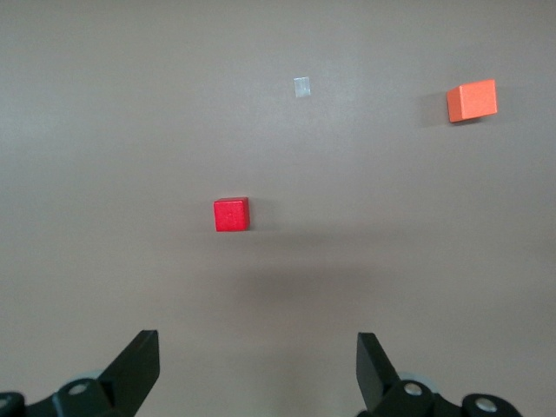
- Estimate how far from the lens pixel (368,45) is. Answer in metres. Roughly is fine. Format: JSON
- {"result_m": 0.53}
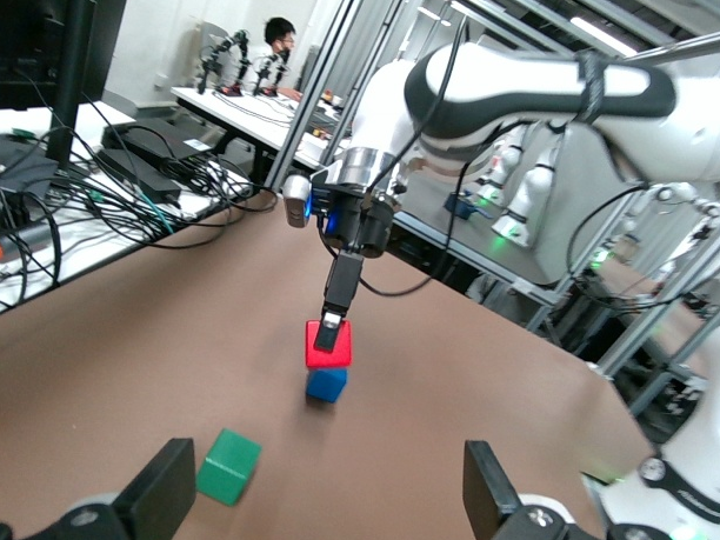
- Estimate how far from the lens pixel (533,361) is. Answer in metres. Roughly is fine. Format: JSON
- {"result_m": 1.30}
